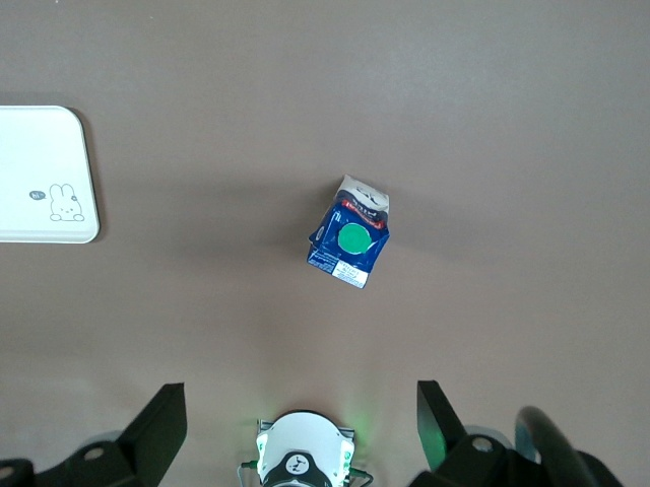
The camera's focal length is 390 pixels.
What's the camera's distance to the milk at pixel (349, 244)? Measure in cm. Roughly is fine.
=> 43
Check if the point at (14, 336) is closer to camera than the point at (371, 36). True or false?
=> false
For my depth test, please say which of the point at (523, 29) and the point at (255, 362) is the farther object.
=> point at (255, 362)
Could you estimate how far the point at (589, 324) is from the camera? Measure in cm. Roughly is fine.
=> 65
